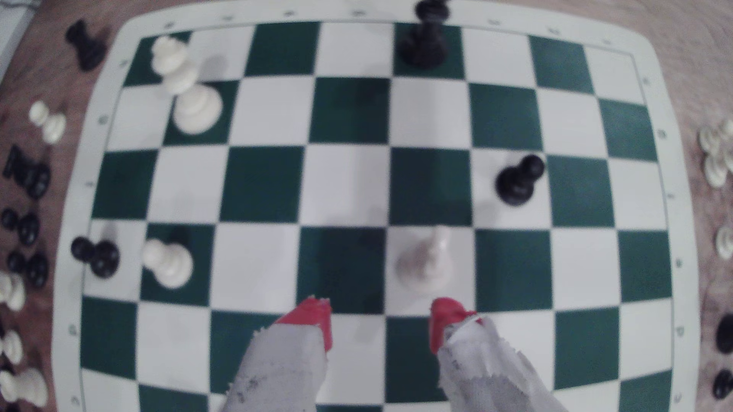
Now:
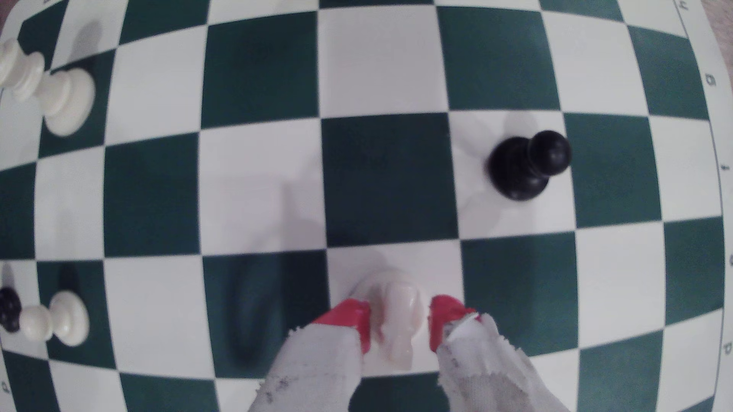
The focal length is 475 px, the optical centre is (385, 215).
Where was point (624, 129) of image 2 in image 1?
[589, 167]
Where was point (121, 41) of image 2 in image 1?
[246, 75]
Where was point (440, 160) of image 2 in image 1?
[464, 178]
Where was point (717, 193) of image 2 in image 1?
[663, 214]
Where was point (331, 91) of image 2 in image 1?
[399, 129]
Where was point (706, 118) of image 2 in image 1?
[655, 161]
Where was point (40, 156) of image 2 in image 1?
[164, 145]
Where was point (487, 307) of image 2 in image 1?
[491, 274]
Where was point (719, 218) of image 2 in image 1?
[665, 231]
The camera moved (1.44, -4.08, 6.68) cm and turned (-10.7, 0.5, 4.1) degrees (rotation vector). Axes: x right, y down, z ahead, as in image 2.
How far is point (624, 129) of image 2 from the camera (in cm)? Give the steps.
Match in image 1: (589, 167)
Lens distortion: too large to triangulate
Depth by eye ≈ 13.5 cm
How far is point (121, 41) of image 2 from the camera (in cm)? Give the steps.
Match in image 1: (246, 75)
Lens distortion: too large to triangulate
Depth by eye ≈ 12.9 cm
